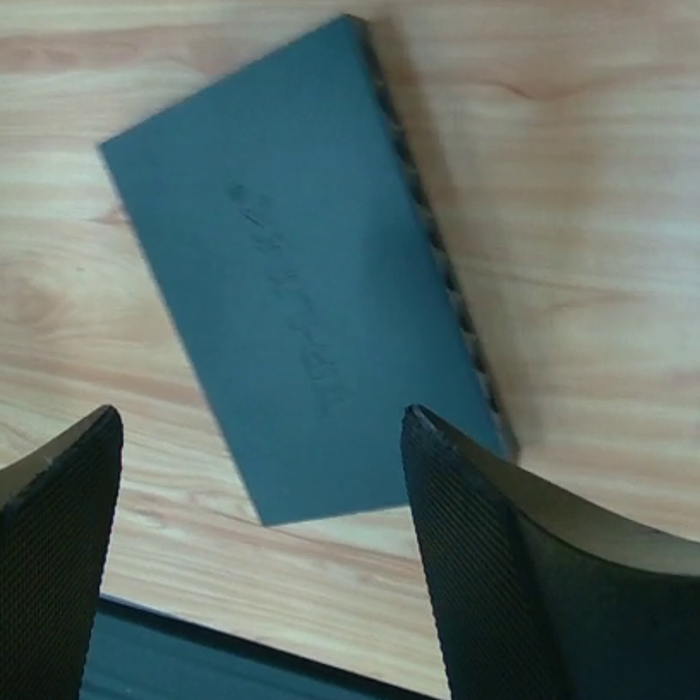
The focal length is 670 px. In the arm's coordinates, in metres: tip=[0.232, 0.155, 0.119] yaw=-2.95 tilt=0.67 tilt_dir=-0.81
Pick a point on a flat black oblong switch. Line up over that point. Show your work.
Flat black oblong switch: pixel (301, 275)
Going straight down, the gripper lands at: (359, 323)
Error right in the image ≈ -0.020 m
Error up in the image ≈ 0.015 m
Image right, in the arm's axes = (cos(yaw), sin(yaw)) = (cos(-2.95), sin(-2.95)) = (-0.982, -0.190)
Image up, in the arm's axes = (-sin(yaw), cos(yaw)) = (0.190, -0.982)
Move = error right × image right + error up × image up = -0.020 × (-0.982, -0.190) + 0.015 × (0.190, -0.982) = (0.022, -0.011) m
Target = tip + move = (0.232, 0.155) + (0.022, -0.011) = (0.254, 0.144) m
Distance to move = √(0.022² + (-0.011)²) = 0.025 m
Lined up before moving (within 0.02 m)? 0.025 ≥ 0.02, so no
